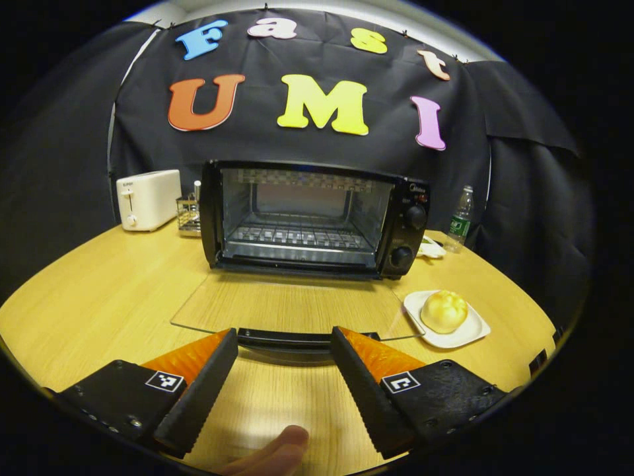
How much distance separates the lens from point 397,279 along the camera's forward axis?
1.166 ft

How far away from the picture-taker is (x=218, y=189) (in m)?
0.271

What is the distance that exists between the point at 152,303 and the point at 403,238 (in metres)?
0.385

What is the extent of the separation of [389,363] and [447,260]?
47.1 centimetres

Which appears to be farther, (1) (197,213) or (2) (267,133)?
(2) (267,133)

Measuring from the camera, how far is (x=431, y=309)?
0.796 ft

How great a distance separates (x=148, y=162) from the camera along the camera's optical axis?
1.927 ft

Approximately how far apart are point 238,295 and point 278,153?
0.607 m

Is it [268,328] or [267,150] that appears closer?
[268,328]

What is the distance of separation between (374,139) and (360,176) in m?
0.581

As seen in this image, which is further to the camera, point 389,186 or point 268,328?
point 389,186

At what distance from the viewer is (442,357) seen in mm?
186

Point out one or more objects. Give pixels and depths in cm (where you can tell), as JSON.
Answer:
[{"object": "electric oven", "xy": [314, 218]}, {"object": "bun", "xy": [444, 311], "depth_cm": 22.6}, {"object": "wooden table", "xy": [86, 297]}, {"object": "glass oven door", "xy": [291, 304]}]

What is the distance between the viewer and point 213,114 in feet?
1.919

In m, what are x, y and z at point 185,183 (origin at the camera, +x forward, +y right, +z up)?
(0.664, -0.488, 0.241)

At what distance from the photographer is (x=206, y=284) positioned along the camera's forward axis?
0.278 metres

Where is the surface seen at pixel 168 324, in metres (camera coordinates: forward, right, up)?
(0.186, -0.174, -0.119)

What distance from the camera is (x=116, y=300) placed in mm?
187
